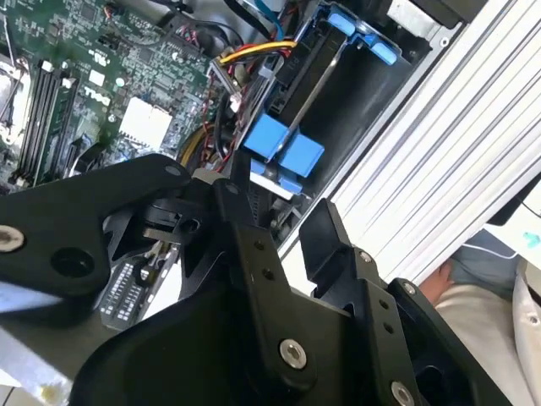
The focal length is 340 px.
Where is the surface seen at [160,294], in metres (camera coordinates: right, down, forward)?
(-0.095, 0.080, 0.289)

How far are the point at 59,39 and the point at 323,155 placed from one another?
27.9 centimetres

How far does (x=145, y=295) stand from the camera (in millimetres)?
404

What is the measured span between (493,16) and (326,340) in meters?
0.398

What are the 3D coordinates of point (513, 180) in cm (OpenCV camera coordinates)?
(31.6, -2.8, 42.9)

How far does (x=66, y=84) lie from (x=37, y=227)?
12.65 inches

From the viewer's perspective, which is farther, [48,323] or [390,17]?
[390,17]

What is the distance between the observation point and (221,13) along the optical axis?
0.317 m

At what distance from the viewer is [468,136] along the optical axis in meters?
0.395

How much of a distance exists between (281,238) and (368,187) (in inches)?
8.03

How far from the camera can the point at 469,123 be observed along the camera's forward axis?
1.270 feet

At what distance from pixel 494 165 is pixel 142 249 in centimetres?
45.4

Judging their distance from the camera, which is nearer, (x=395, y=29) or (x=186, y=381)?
(x=186, y=381)

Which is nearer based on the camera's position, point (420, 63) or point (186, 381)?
point (186, 381)

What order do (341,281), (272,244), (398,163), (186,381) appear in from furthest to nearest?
(398,163), (341,281), (272,244), (186,381)

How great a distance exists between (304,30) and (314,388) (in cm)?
19.6

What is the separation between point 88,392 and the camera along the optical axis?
50 millimetres

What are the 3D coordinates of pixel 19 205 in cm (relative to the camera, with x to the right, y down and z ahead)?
(-5.1, 0.1, 6.8)

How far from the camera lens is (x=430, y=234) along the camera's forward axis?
46.9 cm

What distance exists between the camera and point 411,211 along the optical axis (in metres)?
0.448

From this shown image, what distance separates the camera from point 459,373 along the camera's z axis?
0.280ft

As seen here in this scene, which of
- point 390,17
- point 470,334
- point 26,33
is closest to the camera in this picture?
point 390,17

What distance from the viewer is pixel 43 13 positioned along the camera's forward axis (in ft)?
1.015
